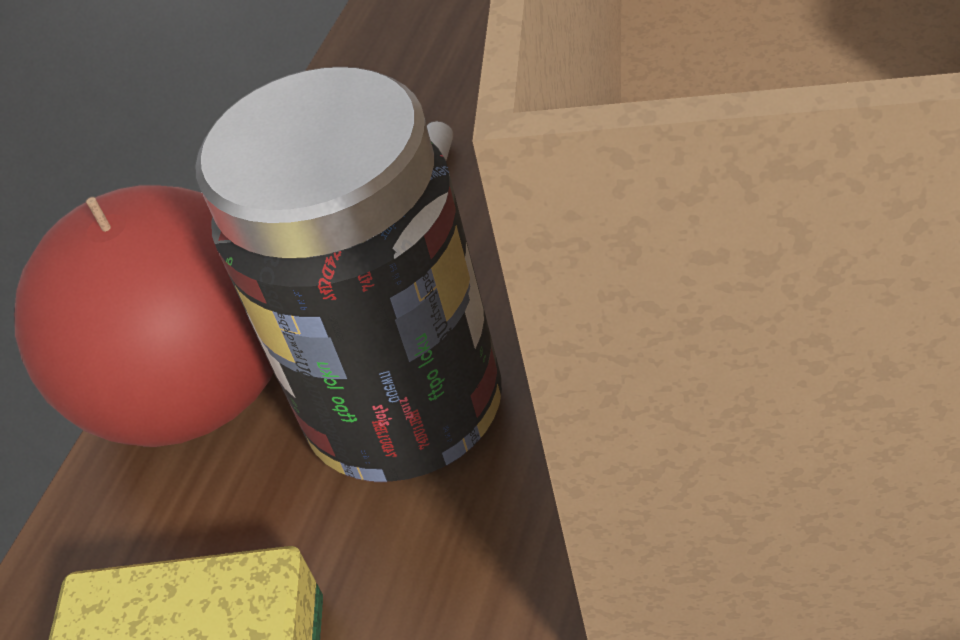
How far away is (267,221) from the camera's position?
10.40 inches

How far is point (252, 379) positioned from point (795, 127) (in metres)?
0.213

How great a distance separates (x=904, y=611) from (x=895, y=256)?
10.7 centimetres

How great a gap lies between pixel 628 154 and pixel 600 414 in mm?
59

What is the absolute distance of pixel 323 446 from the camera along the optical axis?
13.01 inches

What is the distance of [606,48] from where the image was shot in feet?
1.211

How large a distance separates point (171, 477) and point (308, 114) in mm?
128

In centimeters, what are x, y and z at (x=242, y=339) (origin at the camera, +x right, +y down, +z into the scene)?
(-6.5, 0.5, 32.8)

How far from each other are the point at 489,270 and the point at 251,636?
150 millimetres

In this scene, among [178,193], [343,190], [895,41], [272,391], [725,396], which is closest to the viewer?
[725,396]

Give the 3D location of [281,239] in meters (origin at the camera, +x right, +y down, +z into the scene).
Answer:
(-0.044, -0.018, 0.267)

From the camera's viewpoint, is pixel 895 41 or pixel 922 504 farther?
pixel 895 41

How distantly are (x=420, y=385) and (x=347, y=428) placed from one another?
0.025 meters

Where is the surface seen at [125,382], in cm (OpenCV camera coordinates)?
(-9.4, 1.7, 31.7)

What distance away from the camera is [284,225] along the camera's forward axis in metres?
0.264

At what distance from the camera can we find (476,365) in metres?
0.321

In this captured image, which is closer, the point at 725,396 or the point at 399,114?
the point at 725,396

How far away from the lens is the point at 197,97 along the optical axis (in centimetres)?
207.9

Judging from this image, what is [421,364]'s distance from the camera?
302 millimetres

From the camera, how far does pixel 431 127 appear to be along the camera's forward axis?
0.428 meters

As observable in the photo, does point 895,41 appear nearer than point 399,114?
No

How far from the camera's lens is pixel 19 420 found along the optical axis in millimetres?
1633

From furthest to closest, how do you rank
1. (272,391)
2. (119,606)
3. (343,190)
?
(272,391) → (119,606) → (343,190)
